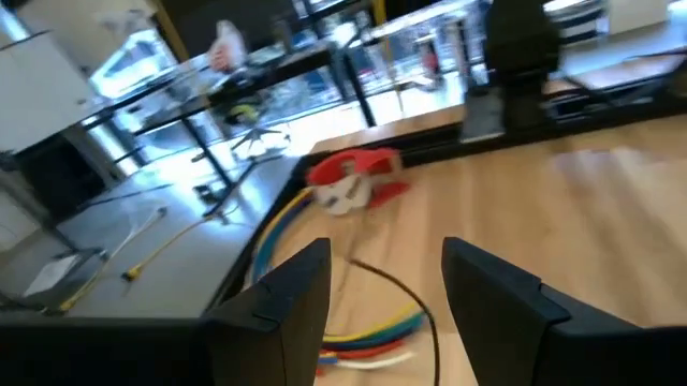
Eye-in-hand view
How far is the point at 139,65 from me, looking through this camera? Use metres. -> Roughly 3.501 metres.
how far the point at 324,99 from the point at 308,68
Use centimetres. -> Straight line: 175.5 centimetres.
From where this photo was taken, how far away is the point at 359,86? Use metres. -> The depth is 2.076 metres.
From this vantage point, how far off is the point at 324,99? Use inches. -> I'd estimate 137.4 inches.
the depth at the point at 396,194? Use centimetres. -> Maybe 47.8 centimetres.
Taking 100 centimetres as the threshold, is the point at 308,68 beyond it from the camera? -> yes
